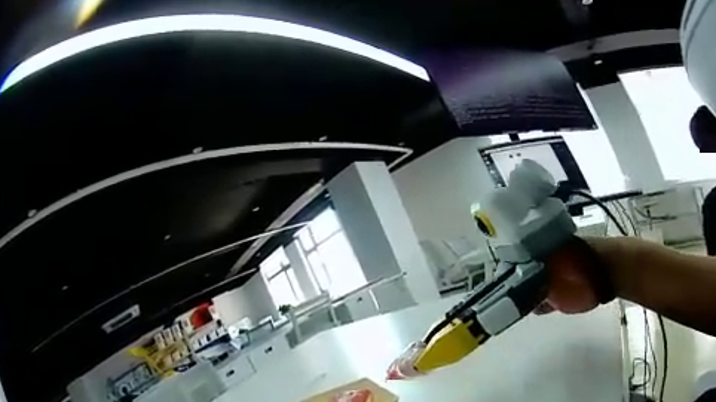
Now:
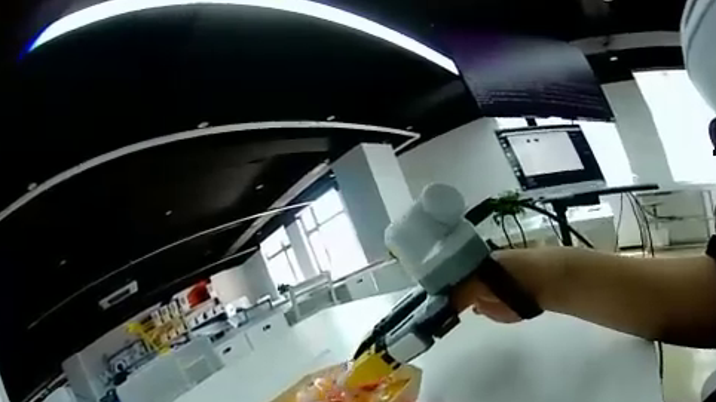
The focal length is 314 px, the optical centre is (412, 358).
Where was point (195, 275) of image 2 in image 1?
[196, 297]
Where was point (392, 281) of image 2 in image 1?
[393, 298]
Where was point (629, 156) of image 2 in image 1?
[617, 158]
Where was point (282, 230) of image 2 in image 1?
[281, 251]
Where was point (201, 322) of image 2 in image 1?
[204, 344]
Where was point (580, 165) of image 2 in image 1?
[564, 176]
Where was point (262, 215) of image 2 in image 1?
[260, 237]
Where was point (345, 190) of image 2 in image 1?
[341, 209]
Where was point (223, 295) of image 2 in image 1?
[225, 317]
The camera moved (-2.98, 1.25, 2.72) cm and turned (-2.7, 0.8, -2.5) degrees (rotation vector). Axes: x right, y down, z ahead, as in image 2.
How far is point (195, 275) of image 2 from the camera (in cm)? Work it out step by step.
Same point in image 1: (196, 297)
Lens distortion: too large to triangulate
Depth ≈ 520.6 cm
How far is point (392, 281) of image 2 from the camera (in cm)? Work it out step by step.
Same point in image 1: (393, 298)
Lens distortion: small
Corrected for the turn = (393, 298) rotated by (2.7, -0.8, 2.5) degrees = (391, 282)
Disparity in x = 391 − 392 = -1 px, too small to triangulate
Depth ≈ 379.7 cm
